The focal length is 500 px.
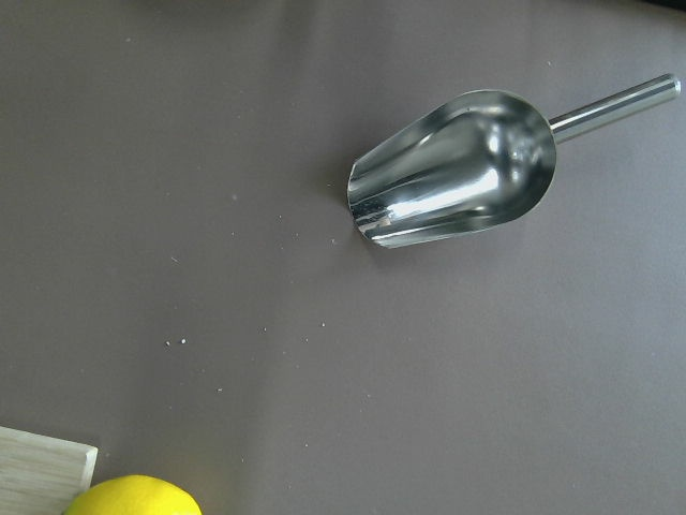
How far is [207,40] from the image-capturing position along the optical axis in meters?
0.38

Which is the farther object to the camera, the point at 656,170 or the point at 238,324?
the point at 656,170

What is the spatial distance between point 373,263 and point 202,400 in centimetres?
16.0

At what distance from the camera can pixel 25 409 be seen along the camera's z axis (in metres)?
0.35

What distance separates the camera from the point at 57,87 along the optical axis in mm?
376

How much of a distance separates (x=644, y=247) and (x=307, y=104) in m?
0.28

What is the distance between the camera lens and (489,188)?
35.1 centimetres

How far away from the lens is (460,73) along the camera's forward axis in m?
0.39

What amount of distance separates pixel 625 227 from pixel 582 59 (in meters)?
0.14

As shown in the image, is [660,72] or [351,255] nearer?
[351,255]

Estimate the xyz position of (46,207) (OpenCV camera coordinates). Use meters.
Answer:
(-0.220, -0.036, 0.366)

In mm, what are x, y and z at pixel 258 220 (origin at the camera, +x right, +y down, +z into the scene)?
(-64, -27, 371)

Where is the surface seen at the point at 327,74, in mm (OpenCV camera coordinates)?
(-13, -141, 385)

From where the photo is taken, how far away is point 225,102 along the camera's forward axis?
0.38 m

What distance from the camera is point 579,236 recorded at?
380mm

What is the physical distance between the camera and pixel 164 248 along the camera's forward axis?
0.37 m

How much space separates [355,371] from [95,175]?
0.24 m

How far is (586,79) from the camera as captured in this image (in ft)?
1.29

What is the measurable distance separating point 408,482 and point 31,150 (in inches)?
14.59

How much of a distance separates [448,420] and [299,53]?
300mm

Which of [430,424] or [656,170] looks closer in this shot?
[430,424]
